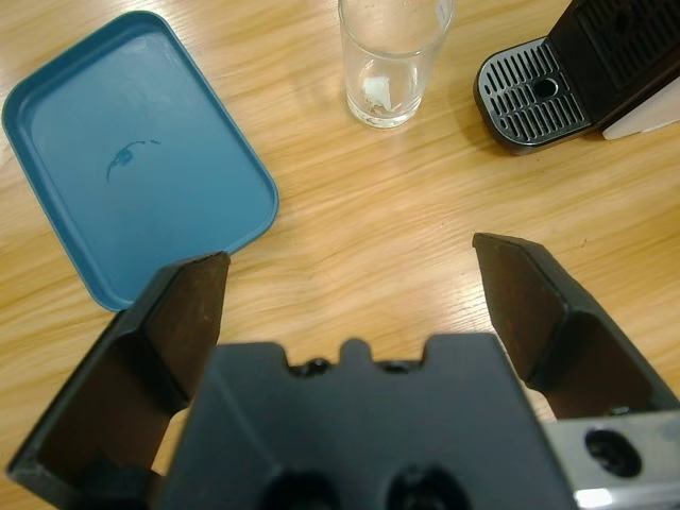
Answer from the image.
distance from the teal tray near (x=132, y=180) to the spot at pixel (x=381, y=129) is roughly 21.7 cm
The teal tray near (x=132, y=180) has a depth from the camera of 26.6 cm.
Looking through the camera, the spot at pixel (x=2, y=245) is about 26.2 cm away.
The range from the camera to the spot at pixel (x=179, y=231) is 26.2 cm.
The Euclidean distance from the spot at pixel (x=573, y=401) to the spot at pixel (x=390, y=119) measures 24.3 cm.
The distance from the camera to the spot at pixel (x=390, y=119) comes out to 25.9 cm.
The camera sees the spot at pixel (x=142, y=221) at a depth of 26.3 cm.
